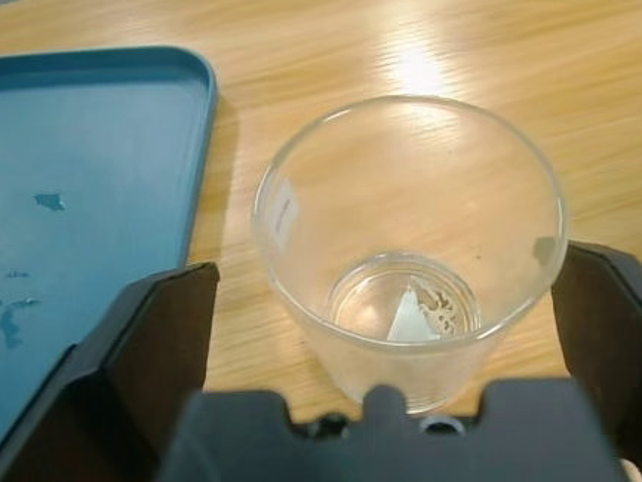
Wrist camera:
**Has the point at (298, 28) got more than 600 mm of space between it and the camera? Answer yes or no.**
no

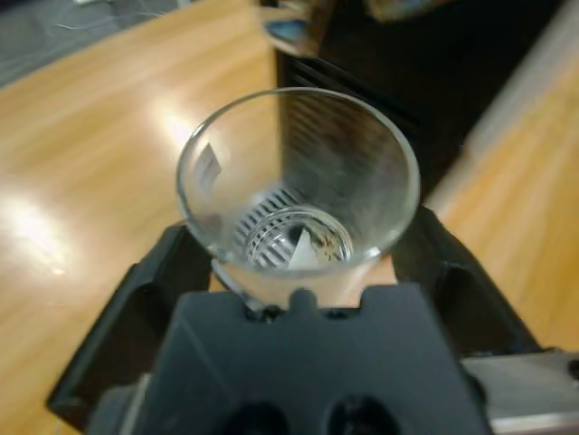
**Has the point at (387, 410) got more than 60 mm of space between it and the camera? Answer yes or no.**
no

